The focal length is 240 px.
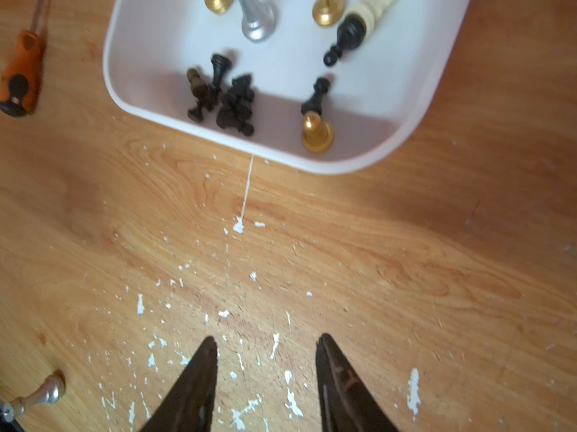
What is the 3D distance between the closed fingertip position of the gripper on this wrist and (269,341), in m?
0.125

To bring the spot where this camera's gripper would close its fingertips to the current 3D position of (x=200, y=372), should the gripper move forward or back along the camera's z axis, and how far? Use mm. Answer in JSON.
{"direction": "back", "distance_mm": 21}

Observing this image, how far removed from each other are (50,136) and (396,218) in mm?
435

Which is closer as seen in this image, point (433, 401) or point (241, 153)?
point (433, 401)

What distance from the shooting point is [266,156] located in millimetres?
146

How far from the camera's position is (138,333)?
24.9cm

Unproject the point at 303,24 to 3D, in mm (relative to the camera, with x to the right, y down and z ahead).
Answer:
(12, -154, 208)

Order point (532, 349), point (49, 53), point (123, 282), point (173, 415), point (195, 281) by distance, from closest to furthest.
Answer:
point (173, 415) < point (532, 349) < point (195, 281) < point (123, 282) < point (49, 53)

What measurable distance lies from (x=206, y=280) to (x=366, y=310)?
0.470ft

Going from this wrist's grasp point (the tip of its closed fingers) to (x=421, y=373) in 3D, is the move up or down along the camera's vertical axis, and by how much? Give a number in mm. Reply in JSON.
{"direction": "down", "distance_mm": 54}

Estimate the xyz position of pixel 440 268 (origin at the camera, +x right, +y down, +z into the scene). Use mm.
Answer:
(104, 33, 179)

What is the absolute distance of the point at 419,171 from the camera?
0.185 metres

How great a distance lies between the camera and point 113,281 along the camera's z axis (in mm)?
261

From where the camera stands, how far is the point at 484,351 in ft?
0.561

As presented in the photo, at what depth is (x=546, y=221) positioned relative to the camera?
0.544 feet

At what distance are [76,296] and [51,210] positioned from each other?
0.116 m

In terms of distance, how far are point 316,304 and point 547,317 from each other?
0.141 metres

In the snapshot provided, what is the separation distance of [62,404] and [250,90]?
0.406 metres

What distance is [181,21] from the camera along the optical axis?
23.8cm

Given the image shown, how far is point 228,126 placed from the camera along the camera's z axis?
21.4cm

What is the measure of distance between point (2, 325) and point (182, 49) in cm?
43.7

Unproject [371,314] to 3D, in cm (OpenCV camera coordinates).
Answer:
(6.1, 6.9, 19.0)

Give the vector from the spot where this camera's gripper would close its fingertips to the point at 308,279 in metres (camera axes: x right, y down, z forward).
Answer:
(0.023, 0.000, 0.107)

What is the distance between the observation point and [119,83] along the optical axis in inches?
7.54

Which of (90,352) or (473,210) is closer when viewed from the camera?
(473,210)

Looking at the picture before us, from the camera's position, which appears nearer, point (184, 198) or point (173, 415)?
point (173, 415)

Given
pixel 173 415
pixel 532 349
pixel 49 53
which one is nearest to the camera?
pixel 173 415
